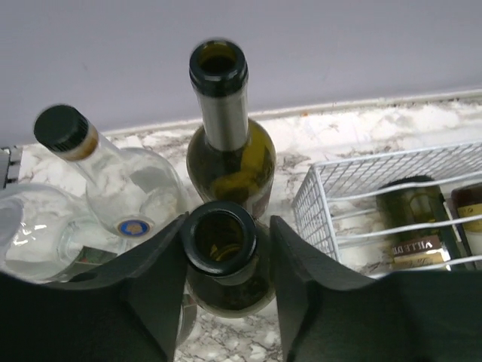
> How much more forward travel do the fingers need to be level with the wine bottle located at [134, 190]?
0.075 m
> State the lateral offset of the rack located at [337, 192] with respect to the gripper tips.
0.141 m to the right
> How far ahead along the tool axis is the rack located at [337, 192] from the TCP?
0.181 m
